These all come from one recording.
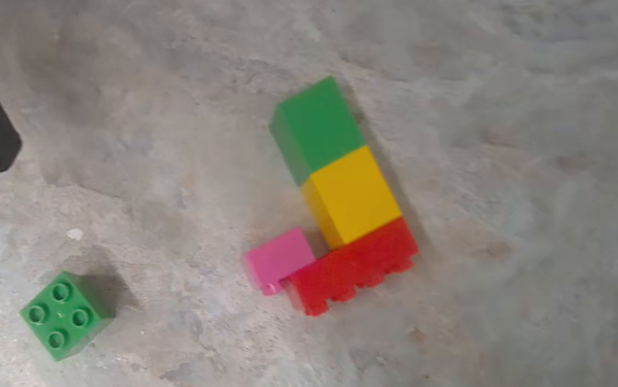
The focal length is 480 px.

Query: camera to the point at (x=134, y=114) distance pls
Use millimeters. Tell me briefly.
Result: Roughly 287 millimeters.
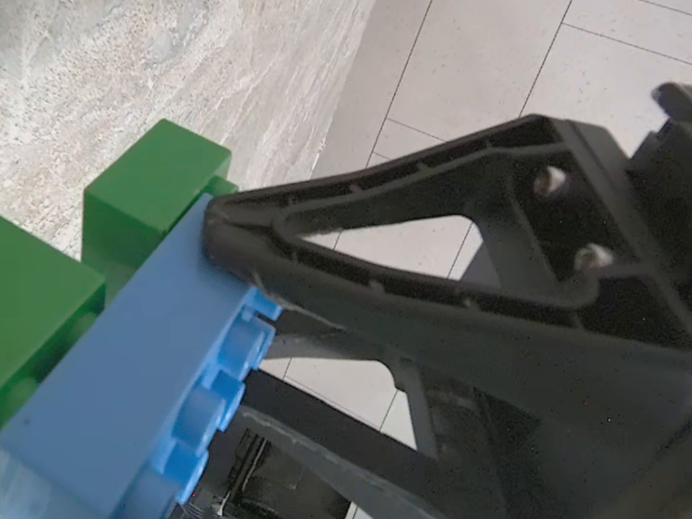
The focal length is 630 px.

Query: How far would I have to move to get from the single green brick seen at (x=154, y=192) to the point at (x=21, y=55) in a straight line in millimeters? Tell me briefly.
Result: It's about 74 millimeters.
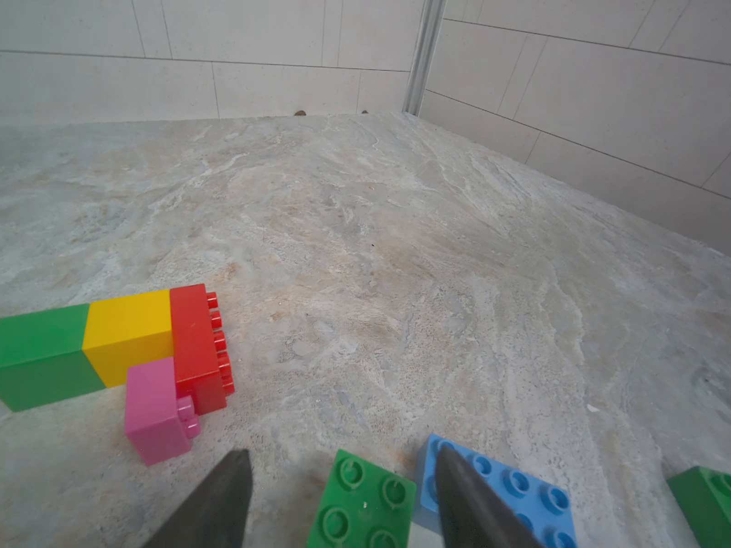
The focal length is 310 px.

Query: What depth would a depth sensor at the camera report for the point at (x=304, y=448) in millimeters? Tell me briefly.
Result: Depth: 142 millimeters.
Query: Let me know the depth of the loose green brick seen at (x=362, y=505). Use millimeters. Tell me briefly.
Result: 105 millimeters, roughly.
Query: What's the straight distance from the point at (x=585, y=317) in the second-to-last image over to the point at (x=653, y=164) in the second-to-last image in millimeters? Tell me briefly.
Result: 43 millimeters
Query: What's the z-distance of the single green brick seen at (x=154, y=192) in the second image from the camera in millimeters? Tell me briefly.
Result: Around 122 millimeters.
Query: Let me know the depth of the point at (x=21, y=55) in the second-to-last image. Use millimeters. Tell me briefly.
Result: Maybe 157 millimeters.
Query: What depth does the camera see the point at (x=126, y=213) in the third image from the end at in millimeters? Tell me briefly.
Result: Looks like 274 millimeters.
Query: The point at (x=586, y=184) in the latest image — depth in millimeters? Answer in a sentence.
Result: The camera is 534 millimeters from the point at (x=586, y=184) in the latest image.
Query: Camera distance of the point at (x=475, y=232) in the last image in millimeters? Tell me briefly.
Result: Around 338 millimeters.
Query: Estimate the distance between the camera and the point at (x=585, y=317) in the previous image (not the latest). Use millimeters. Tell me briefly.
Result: Roughly 114 millimeters.
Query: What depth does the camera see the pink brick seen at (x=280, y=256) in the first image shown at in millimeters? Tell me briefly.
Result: 256 millimeters, roughly.
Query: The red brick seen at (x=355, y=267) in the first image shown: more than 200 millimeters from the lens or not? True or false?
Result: True.
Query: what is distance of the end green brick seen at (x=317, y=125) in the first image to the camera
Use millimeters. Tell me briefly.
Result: Looks like 275 millimeters.
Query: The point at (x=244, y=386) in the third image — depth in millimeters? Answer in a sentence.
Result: The point at (x=244, y=386) in the third image sits about 161 millimeters away.
